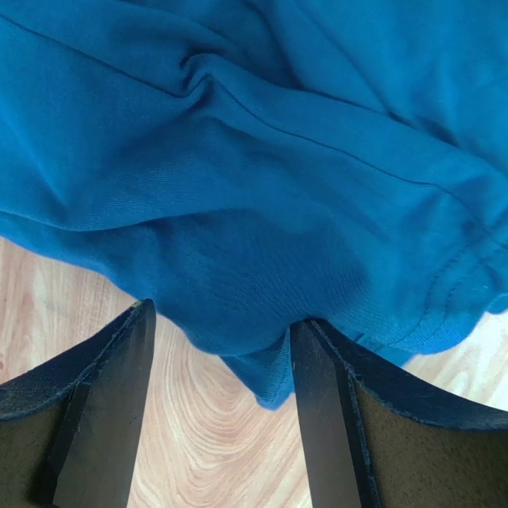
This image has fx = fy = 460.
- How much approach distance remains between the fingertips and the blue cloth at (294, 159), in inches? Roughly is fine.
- 1 in
